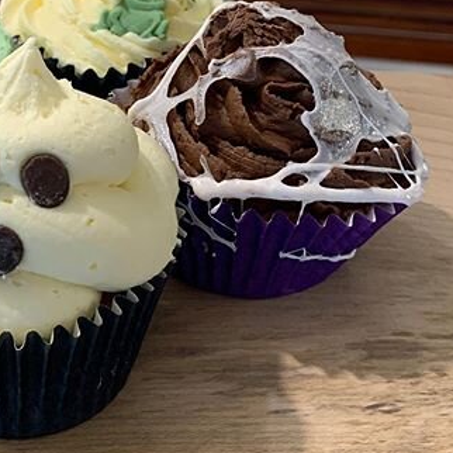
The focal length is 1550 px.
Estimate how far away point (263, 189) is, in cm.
40.5
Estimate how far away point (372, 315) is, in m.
0.429
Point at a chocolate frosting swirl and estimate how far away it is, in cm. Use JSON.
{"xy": [262, 116], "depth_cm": 41.2}
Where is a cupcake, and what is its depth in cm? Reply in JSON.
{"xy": [21, 252], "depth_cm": 36.2}
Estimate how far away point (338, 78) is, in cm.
41.8
